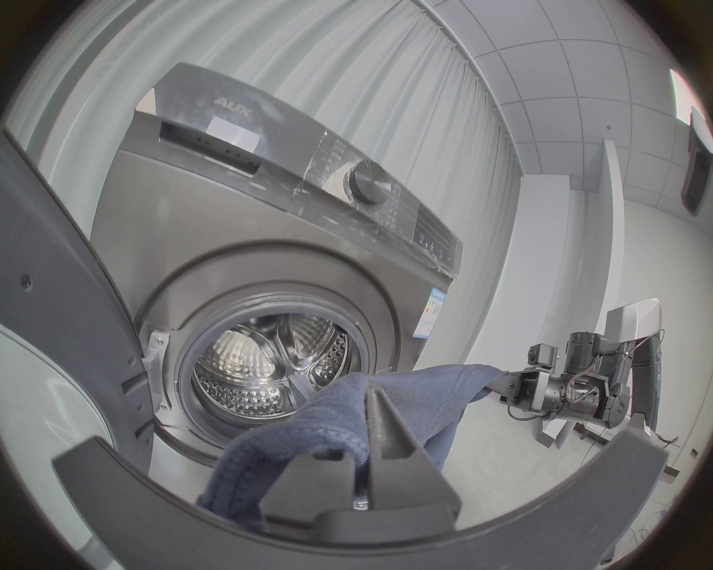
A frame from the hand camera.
The distance between the camera and the point at [409, 227] comes out to 11.5 in.
In this photo, of the point at [504, 318] and the point at [299, 263], the one closer to the camera is the point at [299, 263].
The point at [351, 211] is more remote from the camera than the point at [183, 222] by 3.4 in.
